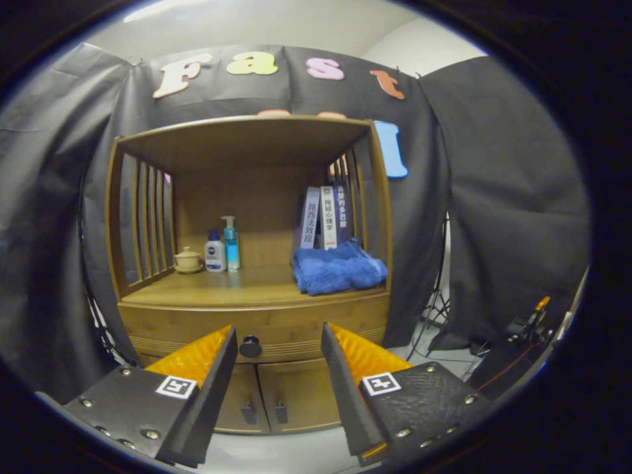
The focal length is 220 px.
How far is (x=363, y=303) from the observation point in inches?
14.74

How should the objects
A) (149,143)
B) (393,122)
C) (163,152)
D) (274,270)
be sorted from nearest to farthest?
(149,143) < (163,152) < (274,270) < (393,122)

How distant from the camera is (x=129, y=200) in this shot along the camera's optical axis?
23.09 inches

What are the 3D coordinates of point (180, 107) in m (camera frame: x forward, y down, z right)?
(0.605, -0.641, -0.530)

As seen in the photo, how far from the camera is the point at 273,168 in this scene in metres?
0.694

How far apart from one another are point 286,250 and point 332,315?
1.288 feet

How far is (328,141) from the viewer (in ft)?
1.624

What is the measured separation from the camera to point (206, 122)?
327mm

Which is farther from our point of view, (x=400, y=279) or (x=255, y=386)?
(x=400, y=279)

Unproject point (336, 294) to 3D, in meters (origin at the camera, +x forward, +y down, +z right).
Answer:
(0.381, 0.120, 0.040)

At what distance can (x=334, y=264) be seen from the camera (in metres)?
0.397

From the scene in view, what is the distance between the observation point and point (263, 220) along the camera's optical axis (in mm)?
694

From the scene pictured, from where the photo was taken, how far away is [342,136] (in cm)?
46.6

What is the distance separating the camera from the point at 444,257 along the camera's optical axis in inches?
39.86

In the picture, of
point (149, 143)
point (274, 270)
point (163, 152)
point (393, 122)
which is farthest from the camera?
point (393, 122)

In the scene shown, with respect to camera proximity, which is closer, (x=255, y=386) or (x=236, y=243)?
(x=255, y=386)

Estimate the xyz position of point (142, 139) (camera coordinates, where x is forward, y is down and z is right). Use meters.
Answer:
(0.304, -0.254, -0.358)

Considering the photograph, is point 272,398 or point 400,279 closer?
point 272,398

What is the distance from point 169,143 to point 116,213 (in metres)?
0.219

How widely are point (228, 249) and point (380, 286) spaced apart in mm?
445

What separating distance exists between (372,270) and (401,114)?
97.7cm

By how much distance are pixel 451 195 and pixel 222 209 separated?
1.084m

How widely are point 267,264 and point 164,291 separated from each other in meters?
0.367
